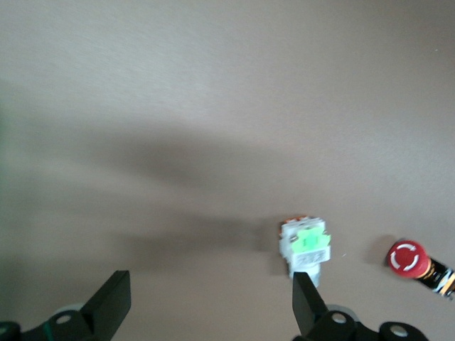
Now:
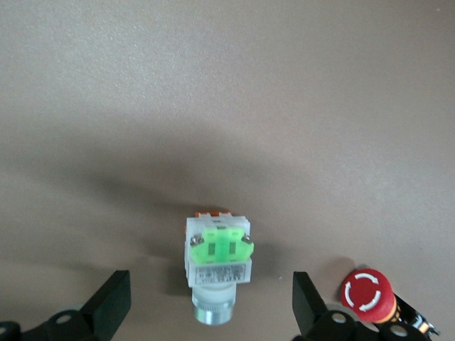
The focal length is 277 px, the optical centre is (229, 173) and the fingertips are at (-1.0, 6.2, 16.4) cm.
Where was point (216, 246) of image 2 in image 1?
[307, 240]
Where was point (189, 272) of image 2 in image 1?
[290, 257]
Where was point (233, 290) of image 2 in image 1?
[318, 266]
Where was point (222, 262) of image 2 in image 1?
[311, 250]
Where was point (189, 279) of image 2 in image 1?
[291, 262]
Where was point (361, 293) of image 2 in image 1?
[403, 259]
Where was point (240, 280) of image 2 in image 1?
[323, 259]
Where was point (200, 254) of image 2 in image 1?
[297, 247]
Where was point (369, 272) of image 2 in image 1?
[407, 243]
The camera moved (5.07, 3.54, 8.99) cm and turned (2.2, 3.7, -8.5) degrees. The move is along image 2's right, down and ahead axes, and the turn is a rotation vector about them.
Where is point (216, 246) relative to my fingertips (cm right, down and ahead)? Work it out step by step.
In image 1: (307, 240)
Lens distortion: small
With the camera's turn undone = (307, 240) rotated by (-2.2, -3.7, 8.5) degrees = (277, 260)
Parallax in x = 277 - 216 = 61 px
Pixels from centre = 277 - 229 = 48 px
Depth = (focal length * move right - pixels from centre * move ahead) / parallax = (277 * 5.07 - 48 * 8.99) / 61 = (1404.39 - 431.52) / 61 = 972.87 / 61 = 15.9 cm
Right of the camera = (x - centre x) * depth / focal length = (216 - 229) * 15.9 / 277 = -0.7 cm
Down from the camera = (y - centre y) * depth / focal length = (246 - 173) * 15.9 / 277 = 4.2 cm
From the fingertips = (right, down, depth) - fingertips = (-0.7, 4.2, 15.9) - (-1.0, 6.2, 16.4) = (0.3, -2.0, -0.5) cm
Between the fingers? no
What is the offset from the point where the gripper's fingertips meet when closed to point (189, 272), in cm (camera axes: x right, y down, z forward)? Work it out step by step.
In image 1: (290, 257)
Lens distortion: small
With the camera's turn undone = (290, 257) rotated by (-2.2, -3.7, 8.5) degrees = (258, 275)
Parallax in x = 258 - 189 = 69 px
Pixels from centre = 258 - 229 = 29 px
Depth = (focal length * move right - pixels from centre * move ahead) / parallax = (277 * 5.07 - 29 * 8.99) / 69 = (1404.39 - 260.71) / 69 = 1143.68 / 69 = 16.6 cm
Right of the camera = (x - centre x) * depth / focal length = (189 - 229) * 16.6 / 277 = -2.4 cm
Down from the camera = (y - centre y) * depth / focal length = (272 - 173) * 16.6 / 277 = 5.9 cm
From the fingertips = (right, down, depth) - fingertips = (-2.4, 5.9, 16.6) - (-1.0, 6.2, 16.4) = (-1.4, -0.3, 0.2) cm
Between the fingers? yes
